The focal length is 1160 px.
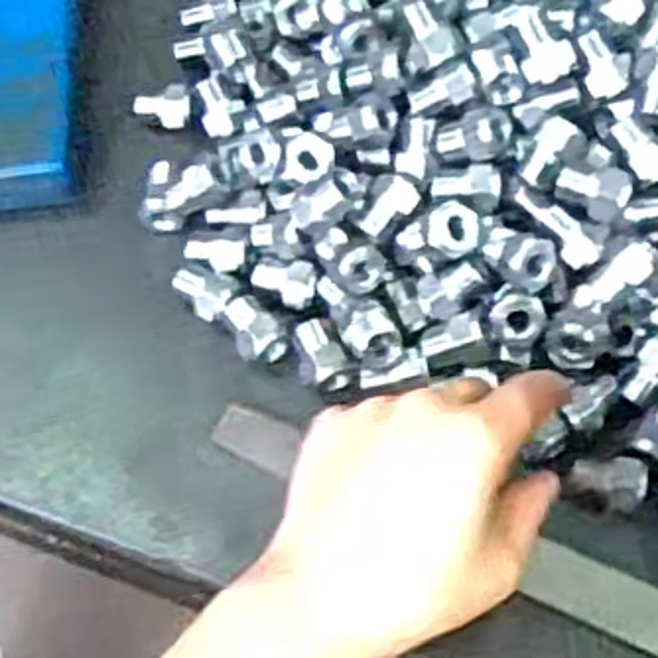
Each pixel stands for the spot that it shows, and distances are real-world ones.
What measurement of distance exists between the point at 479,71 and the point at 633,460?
17.6cm

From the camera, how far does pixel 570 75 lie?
49.4 cm

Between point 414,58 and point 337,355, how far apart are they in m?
0.135

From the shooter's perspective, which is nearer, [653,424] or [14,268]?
[653,424]

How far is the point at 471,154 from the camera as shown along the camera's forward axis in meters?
0.489

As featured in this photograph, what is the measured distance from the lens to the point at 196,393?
20.12 inches

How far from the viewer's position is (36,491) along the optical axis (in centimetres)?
49.9

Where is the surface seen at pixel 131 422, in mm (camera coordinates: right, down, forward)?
(-86, 41, 509)

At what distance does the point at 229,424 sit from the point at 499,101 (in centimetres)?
18.1

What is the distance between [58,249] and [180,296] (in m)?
0.068

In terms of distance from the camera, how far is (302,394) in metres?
0.508

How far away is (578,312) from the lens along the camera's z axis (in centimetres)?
47.8

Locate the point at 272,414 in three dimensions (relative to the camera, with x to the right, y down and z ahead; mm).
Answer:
(-24, 37, 504)

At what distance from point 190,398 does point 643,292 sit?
19.8cm

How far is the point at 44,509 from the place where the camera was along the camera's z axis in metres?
0.497

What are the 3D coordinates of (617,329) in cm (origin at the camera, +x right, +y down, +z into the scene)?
(12.1, 0.0, 48.5)

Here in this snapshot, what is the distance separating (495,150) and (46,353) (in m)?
0.221

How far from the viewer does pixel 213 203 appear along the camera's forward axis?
54.4 centimetres

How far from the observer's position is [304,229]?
511 mm
